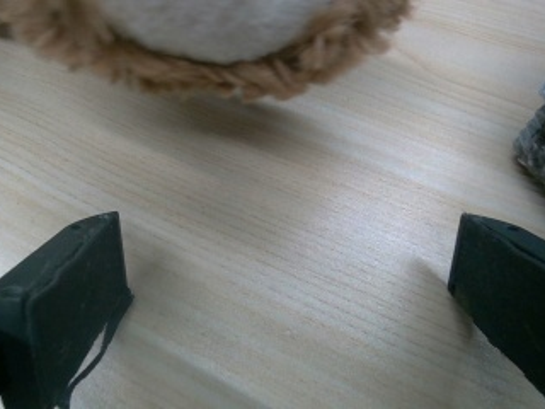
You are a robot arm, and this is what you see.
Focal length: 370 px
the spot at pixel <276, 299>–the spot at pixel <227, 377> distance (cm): 2.3
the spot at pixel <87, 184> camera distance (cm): 11.4
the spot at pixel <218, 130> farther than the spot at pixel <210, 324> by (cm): 3.0
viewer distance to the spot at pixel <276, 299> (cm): 10.0
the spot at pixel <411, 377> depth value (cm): 9.3
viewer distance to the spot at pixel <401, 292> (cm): 10.3
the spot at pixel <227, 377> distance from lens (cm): 9.1
